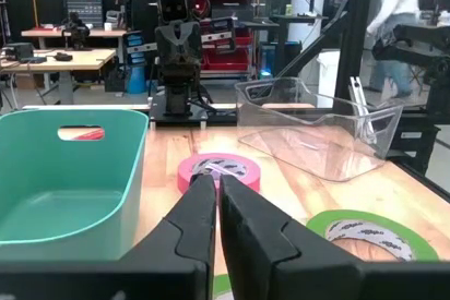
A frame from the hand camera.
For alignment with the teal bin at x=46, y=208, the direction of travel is left.
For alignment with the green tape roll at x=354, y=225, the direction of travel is right.
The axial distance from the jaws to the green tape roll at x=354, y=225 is 23.5 centimetres.
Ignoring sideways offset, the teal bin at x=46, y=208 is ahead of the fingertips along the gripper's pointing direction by 28.7 centimetres.
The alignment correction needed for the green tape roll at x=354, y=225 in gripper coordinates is 17.5 centimetres right and 17.4 centimetres down.
